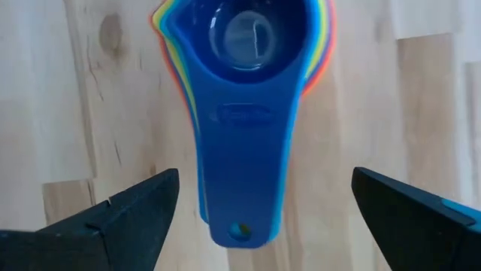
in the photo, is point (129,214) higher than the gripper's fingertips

No.

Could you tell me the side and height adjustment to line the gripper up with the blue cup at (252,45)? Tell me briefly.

Correction is 0.7 cm left and 5.6 cm up.

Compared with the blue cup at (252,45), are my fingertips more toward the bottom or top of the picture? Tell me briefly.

The fingertips are closer to the bottom edge than the blue cup at (252,45).

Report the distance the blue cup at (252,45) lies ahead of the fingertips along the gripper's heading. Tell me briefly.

1.6 cm more.

